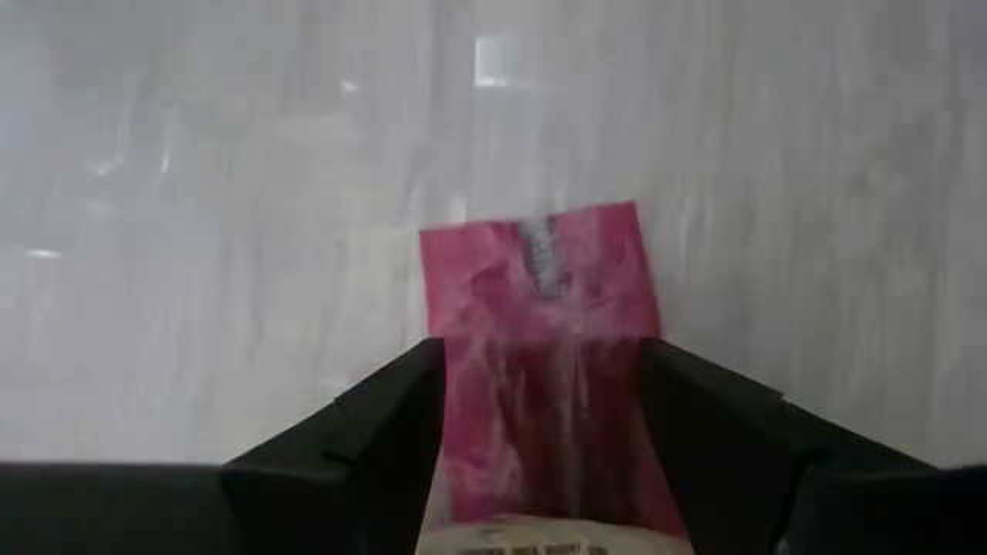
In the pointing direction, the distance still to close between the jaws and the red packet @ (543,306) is 6 mm.
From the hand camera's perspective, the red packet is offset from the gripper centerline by 12 mm up.
